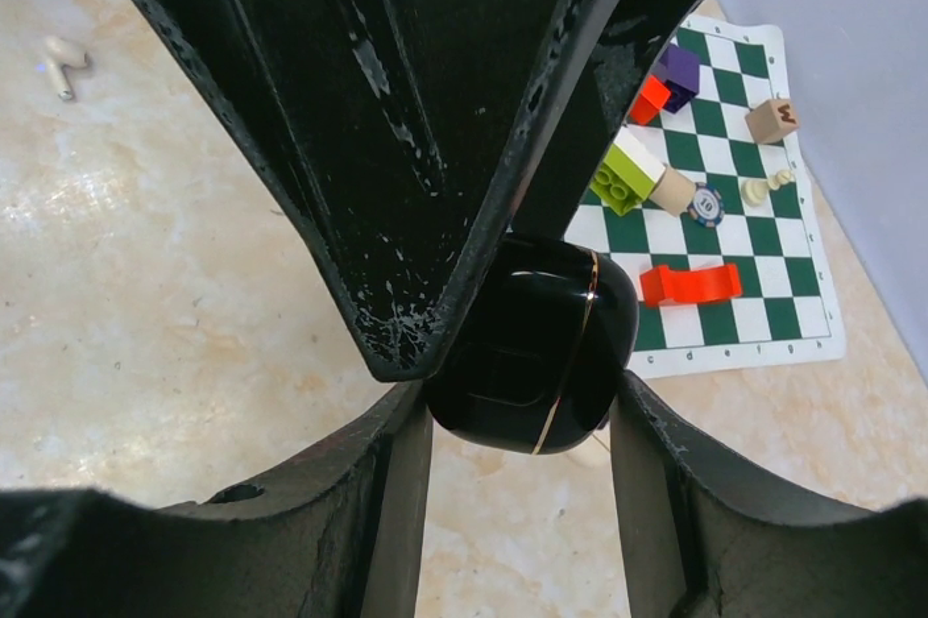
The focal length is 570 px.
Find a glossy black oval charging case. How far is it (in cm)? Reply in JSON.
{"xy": [518, 393], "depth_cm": 12.3}
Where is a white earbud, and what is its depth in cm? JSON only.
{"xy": [65, 54], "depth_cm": 29.4}
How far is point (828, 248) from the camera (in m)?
0.54
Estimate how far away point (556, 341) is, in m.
0.12
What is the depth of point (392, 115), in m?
0.08
